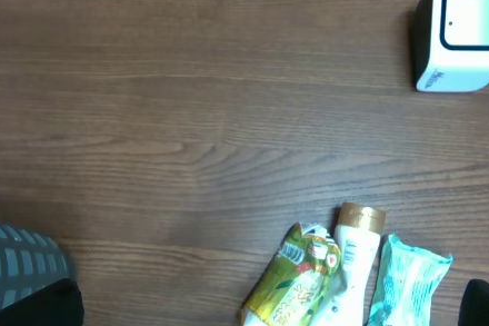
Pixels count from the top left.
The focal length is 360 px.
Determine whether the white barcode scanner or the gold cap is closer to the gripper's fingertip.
The gold cap
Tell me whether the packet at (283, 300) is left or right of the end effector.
Right
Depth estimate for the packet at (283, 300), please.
36.1 cm
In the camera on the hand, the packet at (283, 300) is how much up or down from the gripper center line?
Down by 20.2 cm
